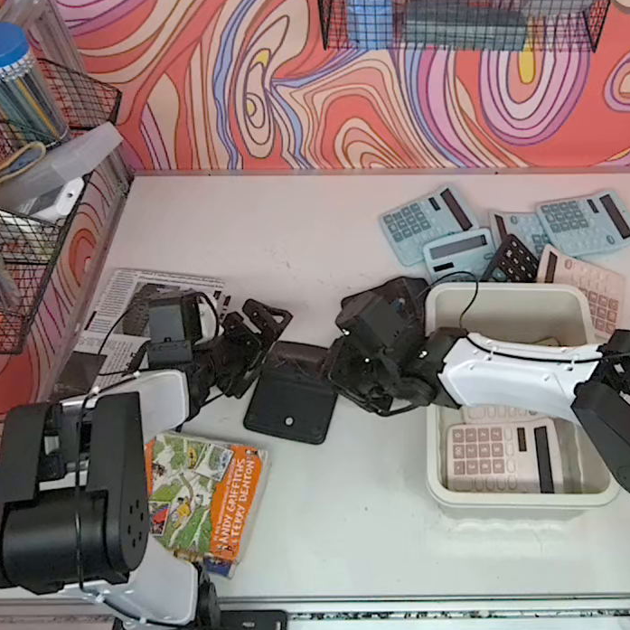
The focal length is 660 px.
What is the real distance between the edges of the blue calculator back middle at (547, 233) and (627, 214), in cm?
14.7
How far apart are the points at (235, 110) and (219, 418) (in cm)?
53.0
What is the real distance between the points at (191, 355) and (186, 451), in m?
0.160
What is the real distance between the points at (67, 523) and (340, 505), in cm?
45.0
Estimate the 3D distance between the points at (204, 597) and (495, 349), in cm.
38.9
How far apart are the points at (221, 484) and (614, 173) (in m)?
0.861
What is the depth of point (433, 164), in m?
1.262
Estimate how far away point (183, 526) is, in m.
0.791
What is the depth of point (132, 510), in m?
0.478
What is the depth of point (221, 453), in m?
0.833
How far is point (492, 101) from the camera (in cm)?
116.0
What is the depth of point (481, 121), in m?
1.187
